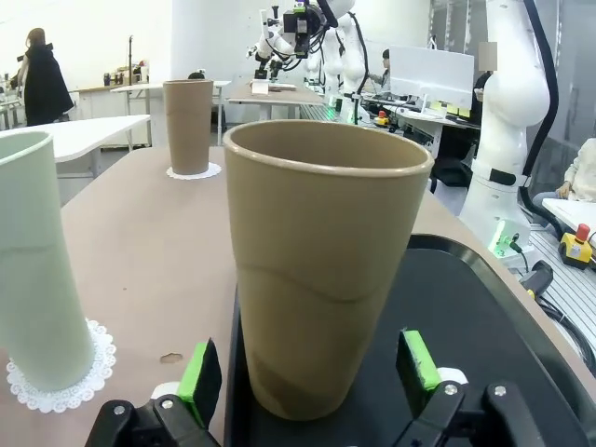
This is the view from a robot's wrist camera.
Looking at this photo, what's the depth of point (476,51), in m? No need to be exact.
Around 3.70 m.
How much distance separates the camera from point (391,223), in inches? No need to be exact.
I'd say 4 in.
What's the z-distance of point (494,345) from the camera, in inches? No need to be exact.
I'd estimate 9 in.
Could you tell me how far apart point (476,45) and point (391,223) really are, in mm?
I'd say 4952 mm.
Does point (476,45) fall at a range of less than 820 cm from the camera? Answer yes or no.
yes
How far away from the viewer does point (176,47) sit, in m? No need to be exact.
Around 3.22 m.
